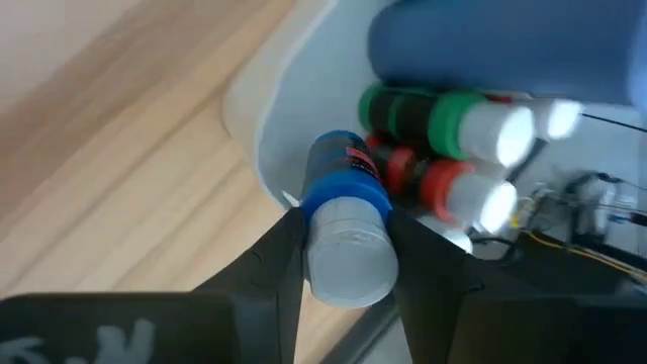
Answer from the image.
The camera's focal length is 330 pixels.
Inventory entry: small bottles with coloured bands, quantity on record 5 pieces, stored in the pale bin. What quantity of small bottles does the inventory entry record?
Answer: 5 pieces
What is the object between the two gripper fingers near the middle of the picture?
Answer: It is a small bottle with a blue band around it.
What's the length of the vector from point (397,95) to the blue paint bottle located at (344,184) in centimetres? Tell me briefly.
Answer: I'd say 10.6 centimetres.
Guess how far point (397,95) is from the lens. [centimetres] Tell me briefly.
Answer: I'd estimate 18.6 centimetres.
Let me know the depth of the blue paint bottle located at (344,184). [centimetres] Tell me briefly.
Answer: Looks like 10.0 centimetres.
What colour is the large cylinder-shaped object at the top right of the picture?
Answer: Blue
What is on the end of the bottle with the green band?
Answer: Cap
